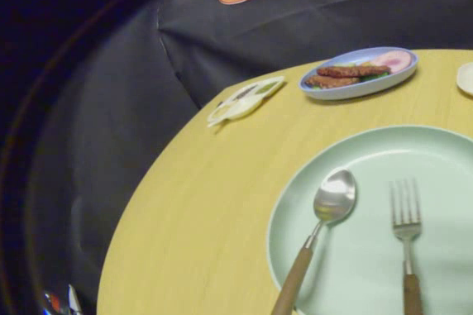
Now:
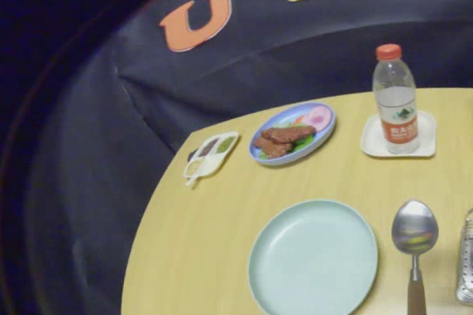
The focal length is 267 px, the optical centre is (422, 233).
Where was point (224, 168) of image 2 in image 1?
[261, 109]
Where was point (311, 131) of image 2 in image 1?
[385, 70]
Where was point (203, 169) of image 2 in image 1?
[233, 111]
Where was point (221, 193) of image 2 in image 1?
[249, 134]
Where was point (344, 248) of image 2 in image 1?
[451, 202]
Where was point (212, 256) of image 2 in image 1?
[217, 211]
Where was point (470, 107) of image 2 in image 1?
out of view
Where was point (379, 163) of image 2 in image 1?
out of view
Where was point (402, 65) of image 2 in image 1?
out of view
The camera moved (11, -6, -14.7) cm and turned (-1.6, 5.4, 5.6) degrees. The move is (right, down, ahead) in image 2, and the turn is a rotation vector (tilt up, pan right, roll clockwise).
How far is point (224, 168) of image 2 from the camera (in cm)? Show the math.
In image 1: (261, 109)
Lens distortion: too large to triangulate
Estimated depth: about 47.5 cm
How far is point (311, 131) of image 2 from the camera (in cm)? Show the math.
In image 1: (385, 70)
Lens distortion: too large to triangulate
Estimated depth: about 47.2 cm
